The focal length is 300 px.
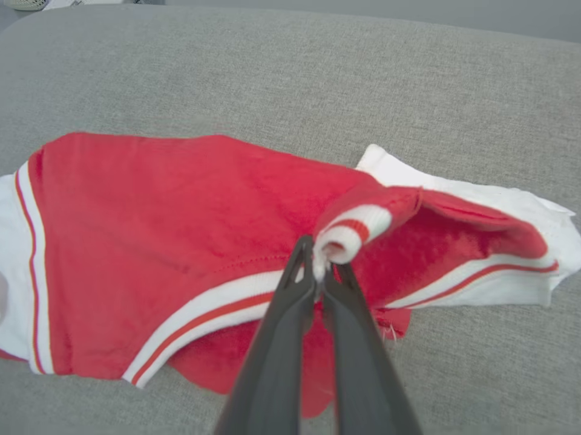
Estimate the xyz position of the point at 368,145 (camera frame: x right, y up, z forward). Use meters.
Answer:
(0.049, 0.045, 0.183)

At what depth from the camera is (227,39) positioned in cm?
26.5

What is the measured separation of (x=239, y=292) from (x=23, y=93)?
0.336 meters

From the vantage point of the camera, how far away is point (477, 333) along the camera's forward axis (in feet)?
0.483

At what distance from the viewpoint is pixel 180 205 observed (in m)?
0.165

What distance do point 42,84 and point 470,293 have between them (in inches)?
16.05

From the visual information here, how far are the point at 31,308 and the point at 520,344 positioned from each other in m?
0.281

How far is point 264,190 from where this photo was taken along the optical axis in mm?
151

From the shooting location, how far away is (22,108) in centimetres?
29.2

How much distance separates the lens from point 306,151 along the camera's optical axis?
20.3 centimetres

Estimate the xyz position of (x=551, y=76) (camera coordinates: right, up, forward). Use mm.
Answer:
(183, 100, 191)

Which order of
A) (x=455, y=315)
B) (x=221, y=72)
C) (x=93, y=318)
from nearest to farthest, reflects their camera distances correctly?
1. (x=455, y=315)
2. (x=93, y=318)
3. (x=221, y=72)

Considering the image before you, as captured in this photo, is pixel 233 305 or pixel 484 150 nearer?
pixel 233 305

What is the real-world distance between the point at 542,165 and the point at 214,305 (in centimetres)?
20.4

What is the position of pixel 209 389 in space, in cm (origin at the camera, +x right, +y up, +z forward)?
(-4.2, -9.1, 15.7)

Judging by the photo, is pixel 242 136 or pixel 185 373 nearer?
pixel 185 373

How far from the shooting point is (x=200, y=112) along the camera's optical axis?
0.235 metres

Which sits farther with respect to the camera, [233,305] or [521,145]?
[521,145]

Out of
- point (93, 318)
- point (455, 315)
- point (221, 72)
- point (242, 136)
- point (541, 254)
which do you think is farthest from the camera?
point (221, 72)

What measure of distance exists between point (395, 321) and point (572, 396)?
0.091m

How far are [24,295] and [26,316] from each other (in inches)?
0.55

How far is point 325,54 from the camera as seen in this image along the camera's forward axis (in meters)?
0.235

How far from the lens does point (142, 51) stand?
11.02 inches
